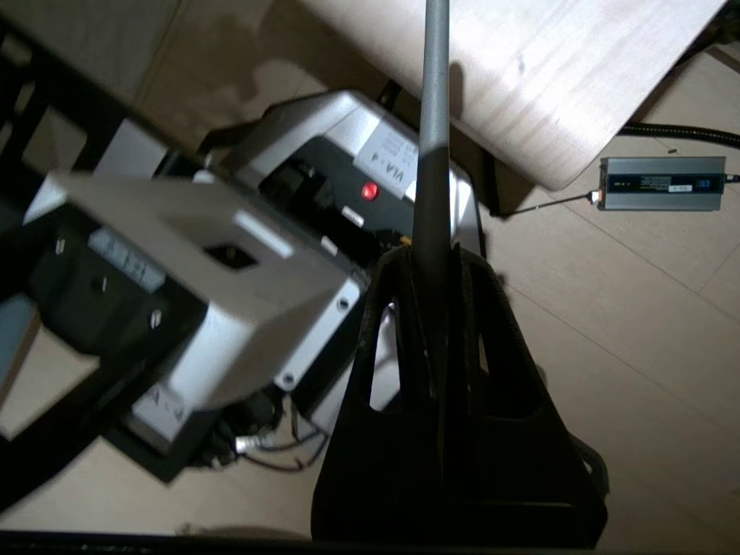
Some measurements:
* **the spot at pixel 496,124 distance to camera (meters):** 0.310
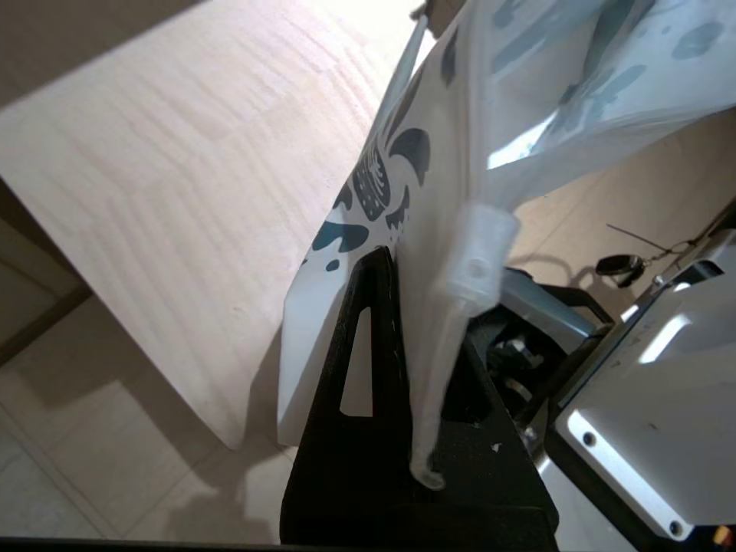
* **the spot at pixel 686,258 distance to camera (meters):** 0.524
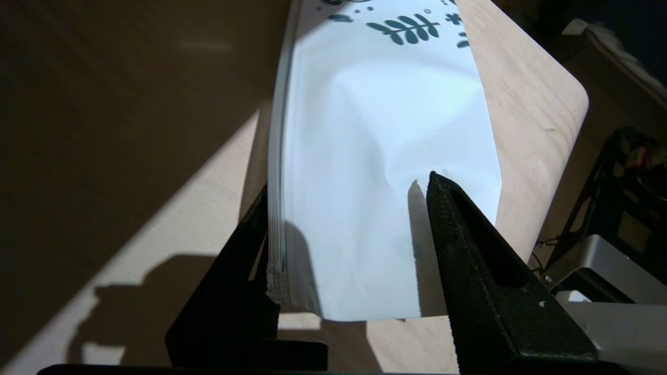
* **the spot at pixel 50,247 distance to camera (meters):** 0.142
